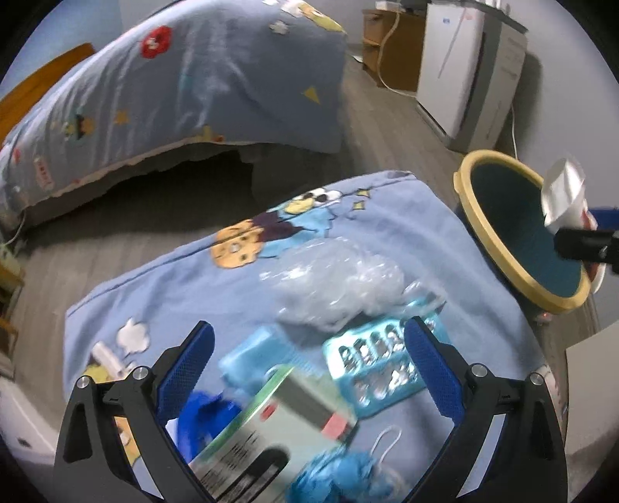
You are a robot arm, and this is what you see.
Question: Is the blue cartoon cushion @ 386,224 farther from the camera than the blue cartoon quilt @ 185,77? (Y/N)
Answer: N

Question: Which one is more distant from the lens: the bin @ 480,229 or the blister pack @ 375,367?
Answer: The bin

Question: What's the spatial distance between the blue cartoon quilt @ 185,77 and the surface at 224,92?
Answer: 0.094 meters

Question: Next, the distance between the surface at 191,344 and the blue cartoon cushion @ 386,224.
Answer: 0.193 meters

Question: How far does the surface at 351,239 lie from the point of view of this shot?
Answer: 0.215 meters

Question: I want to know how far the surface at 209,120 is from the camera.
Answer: 0.350 meters

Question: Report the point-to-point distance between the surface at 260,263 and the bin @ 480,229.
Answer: 0.217 meters

